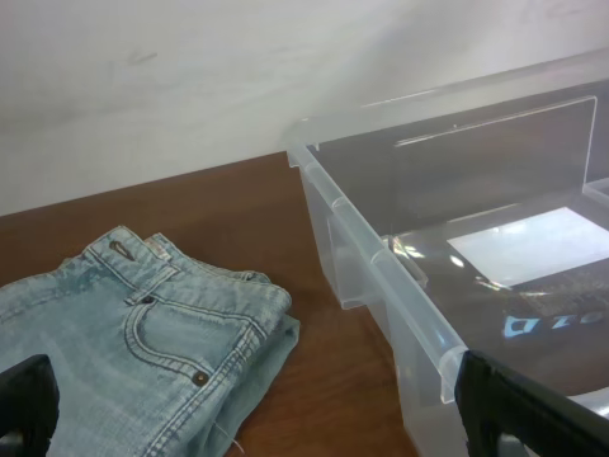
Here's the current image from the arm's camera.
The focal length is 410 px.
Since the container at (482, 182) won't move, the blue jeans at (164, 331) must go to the right in the image to meet it.
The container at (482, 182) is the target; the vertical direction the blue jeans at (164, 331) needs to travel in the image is up.
